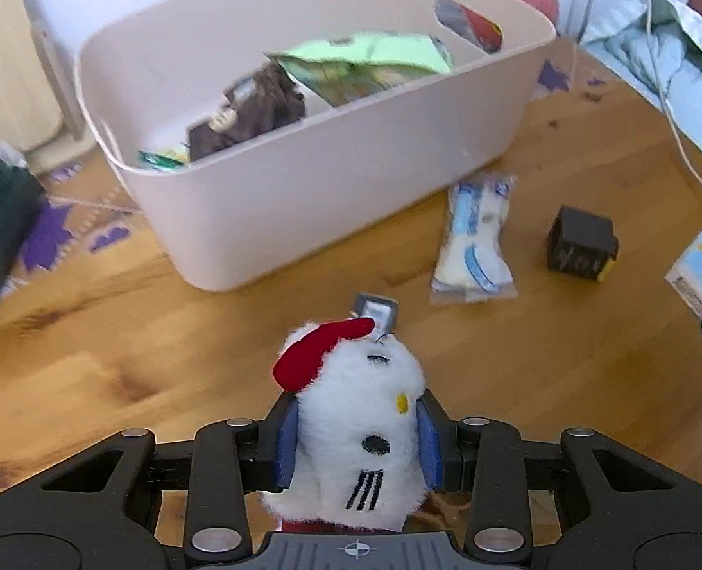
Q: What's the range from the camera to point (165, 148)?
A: Close to 36.4 cm.
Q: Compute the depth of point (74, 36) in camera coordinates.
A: Around 35.3 cm.
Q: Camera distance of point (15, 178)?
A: The depth is 29.6 cm.
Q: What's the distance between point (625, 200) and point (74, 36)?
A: Best guess: 51.6 cm.
